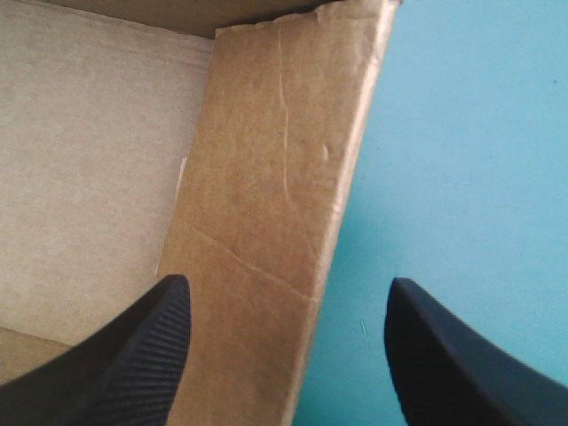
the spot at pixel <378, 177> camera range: 9.0 in
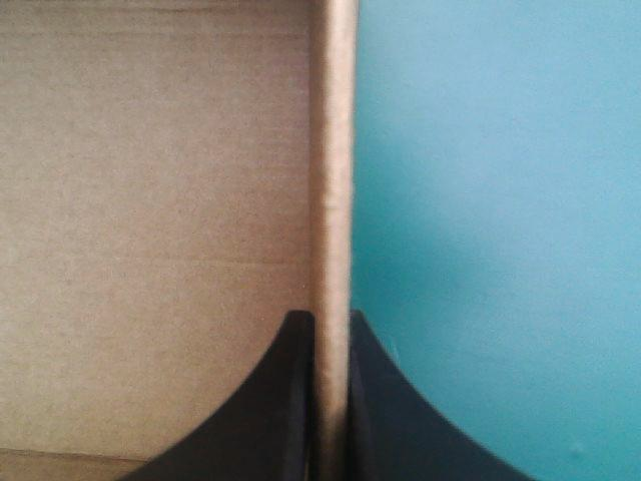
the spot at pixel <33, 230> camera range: 7.1 in
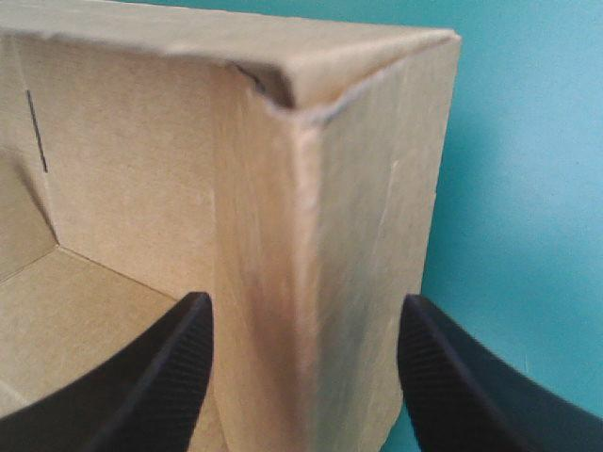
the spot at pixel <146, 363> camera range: 3.3 in
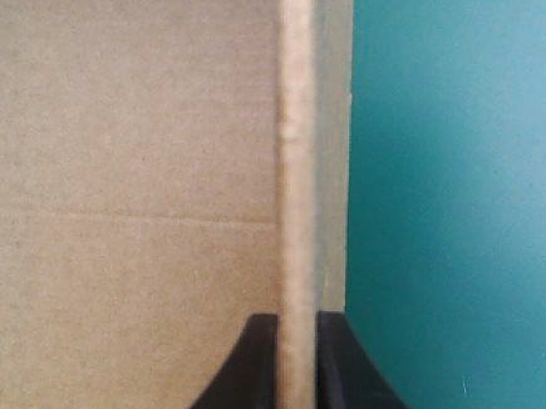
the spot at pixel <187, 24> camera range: 6.6 in
